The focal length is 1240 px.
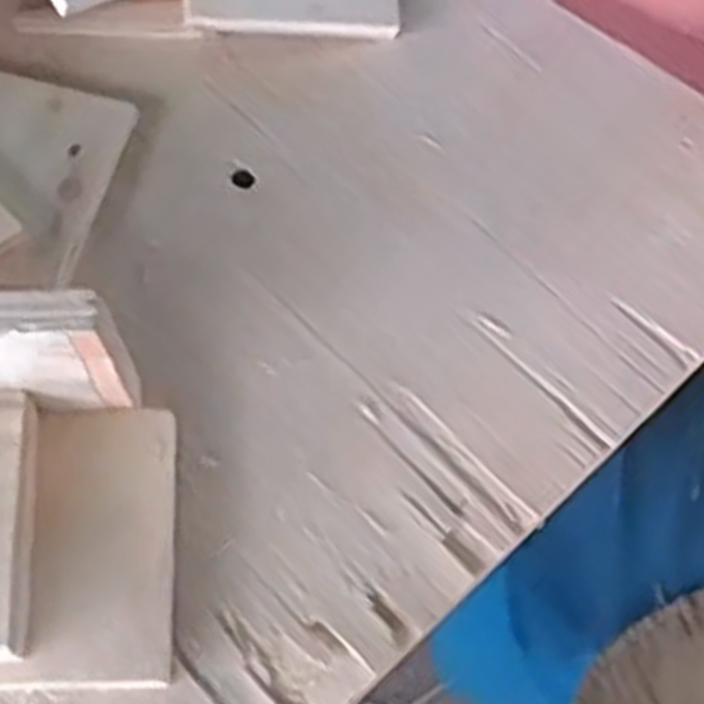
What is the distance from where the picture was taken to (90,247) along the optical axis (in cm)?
51.5

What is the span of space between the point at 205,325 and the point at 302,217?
6.3 centimetres

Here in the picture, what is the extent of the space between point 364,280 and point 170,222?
0.086 meters

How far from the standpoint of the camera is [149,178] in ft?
1.743

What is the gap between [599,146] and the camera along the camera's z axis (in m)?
0.538

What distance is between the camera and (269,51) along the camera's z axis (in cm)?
55.0

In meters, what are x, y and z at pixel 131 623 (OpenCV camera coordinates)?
(-0.080, 0.098, 0.446)

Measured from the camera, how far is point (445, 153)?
53.6cm

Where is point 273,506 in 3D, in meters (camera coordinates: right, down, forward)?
(-0.031, 0.060, 0.477)

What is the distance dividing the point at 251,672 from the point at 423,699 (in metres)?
0.648

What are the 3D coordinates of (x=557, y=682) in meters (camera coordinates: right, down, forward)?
(0.142, 0.230, 0.872)

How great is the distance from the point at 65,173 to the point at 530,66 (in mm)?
208

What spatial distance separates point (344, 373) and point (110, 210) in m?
0.124

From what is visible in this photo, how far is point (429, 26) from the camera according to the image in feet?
1.809

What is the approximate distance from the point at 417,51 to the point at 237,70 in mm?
80

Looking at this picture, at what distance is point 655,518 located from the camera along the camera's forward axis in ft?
1.923

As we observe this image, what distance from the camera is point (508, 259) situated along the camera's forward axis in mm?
518

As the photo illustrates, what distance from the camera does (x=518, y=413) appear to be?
490 mm
